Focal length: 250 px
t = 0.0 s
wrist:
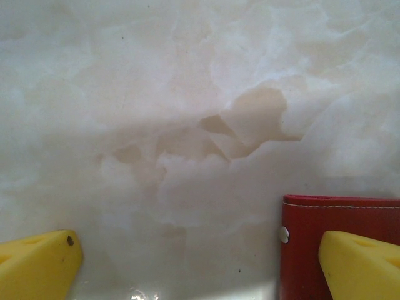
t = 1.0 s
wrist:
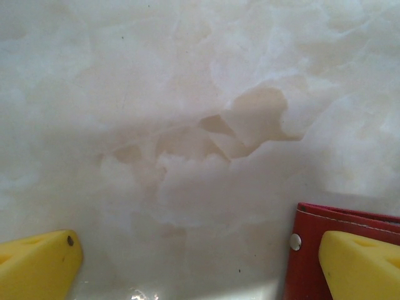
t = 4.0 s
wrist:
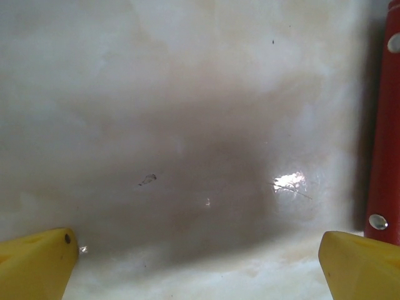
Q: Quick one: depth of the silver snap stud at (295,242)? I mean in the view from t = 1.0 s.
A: 0.101 metres
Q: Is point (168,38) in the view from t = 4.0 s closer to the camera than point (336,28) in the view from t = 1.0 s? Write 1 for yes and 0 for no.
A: 1
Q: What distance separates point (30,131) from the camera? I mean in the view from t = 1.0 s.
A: 0.090 metres
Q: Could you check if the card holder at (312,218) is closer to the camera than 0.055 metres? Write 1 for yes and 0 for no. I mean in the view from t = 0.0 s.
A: 0
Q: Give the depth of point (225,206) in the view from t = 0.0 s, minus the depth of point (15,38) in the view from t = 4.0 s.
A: 0.025 metres
